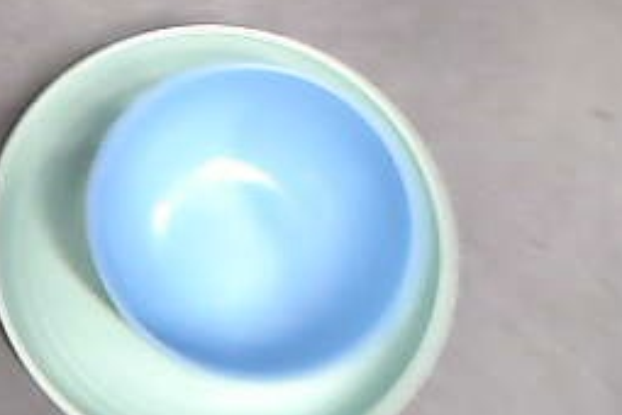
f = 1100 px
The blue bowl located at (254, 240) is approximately 5.2 inches in width.
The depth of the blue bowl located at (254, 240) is 19.6 inches.
